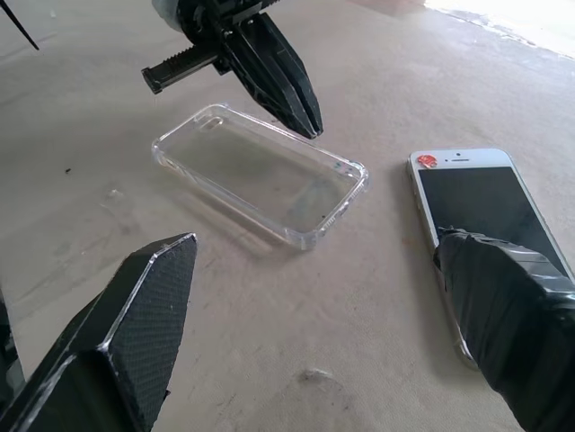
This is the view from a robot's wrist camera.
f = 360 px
[request] What margin of depth does the point at 469,194 have over the point at 222,370?
[reply] around 4.5cm
[request] what depth is the point at 290,309 at
[reply] around 15.6cm
[request] distance from camera to the point at 327,324?
[reply] around 15.1cm
[request] Can you tell how far the point at 277,274 is from the camera?
[reply] around 16.8cm
